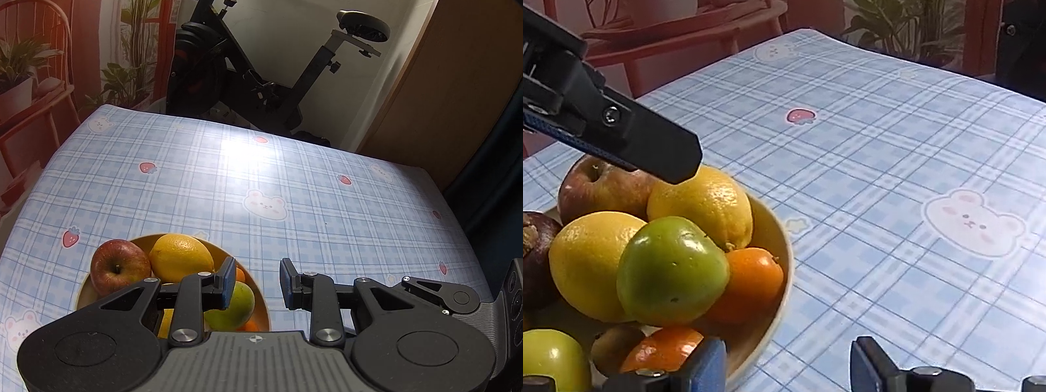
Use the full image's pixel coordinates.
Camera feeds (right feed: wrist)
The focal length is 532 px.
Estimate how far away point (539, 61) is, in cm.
10.6
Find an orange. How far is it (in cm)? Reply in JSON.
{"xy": [749, 282], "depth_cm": 24.2}
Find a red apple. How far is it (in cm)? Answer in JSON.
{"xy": [597, 187], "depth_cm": 28.0}
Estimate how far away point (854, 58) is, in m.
0.54
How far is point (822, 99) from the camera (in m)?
0.46
